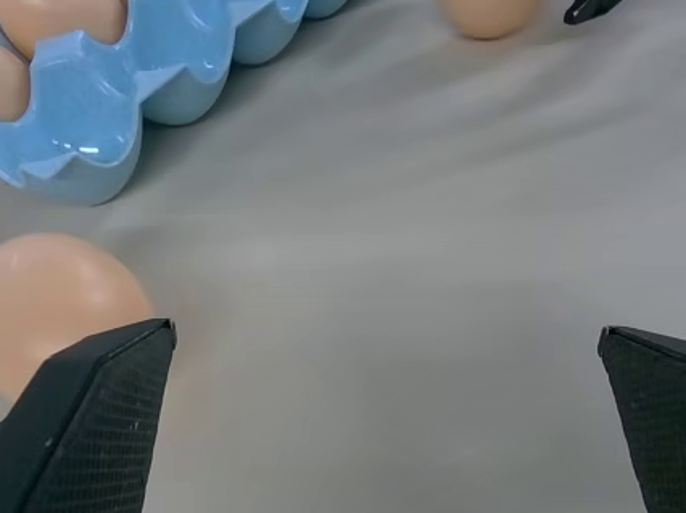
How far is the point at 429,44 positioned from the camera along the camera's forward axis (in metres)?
0.264

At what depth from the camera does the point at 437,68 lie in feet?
0.821

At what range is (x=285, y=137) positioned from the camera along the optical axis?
0.753ft

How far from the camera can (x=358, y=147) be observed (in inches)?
8.65

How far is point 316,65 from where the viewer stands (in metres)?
0.263

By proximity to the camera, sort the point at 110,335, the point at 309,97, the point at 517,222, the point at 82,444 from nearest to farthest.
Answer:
the point at 82,444 < the point at 110,335 < the point at 517,222 < the point at 309,97

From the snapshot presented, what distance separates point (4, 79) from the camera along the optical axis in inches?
8.14

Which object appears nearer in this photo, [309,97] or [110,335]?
[110,335]

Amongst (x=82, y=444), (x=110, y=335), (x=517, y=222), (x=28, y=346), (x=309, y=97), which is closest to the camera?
(x=82, y=444)

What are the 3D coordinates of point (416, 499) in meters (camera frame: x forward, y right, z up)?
(0.123, 0.014, -0.048)

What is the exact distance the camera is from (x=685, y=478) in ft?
0.249

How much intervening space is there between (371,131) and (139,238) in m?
0.087

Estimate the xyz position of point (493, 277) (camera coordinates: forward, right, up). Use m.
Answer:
(0.166, 0.039, -0.006)

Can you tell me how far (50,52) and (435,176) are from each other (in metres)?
0.128

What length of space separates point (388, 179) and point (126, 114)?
8.8 centimetres

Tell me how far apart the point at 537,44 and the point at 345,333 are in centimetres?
15.8

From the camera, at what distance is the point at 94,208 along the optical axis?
0.695ft

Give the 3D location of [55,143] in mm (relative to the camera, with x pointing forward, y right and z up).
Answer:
(202, -90, 35)

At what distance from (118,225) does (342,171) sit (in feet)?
0.243

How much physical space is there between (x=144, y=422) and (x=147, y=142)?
168 millimetres

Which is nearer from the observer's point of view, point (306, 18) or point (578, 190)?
point (578, 190)

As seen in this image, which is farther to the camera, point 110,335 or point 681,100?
point 681,100

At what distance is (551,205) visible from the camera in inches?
7.27
